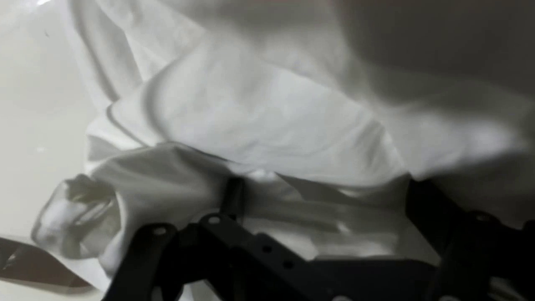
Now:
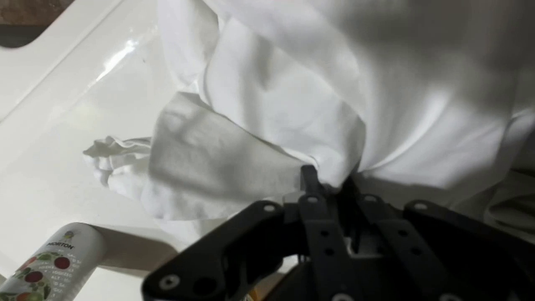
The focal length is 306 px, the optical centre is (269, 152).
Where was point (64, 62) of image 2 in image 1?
out of view
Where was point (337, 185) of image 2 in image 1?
moved
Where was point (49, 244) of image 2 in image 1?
out of view
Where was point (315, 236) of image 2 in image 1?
on the gripper
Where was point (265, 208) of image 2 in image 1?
on the gripper
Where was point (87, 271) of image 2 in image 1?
out of view
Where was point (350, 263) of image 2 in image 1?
on the gripper
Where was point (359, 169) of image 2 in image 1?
moved
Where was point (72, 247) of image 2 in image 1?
out of view
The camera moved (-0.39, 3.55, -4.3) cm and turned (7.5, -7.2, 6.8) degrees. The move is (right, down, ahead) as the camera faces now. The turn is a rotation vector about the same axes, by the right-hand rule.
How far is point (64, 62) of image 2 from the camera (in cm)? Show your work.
In image 1: out of view, so can't triangulate
Depth ~ 20.2 cm
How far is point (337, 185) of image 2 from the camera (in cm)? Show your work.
In image 1: it moved, so can't triangulate
Depth ~ 14.4 cm
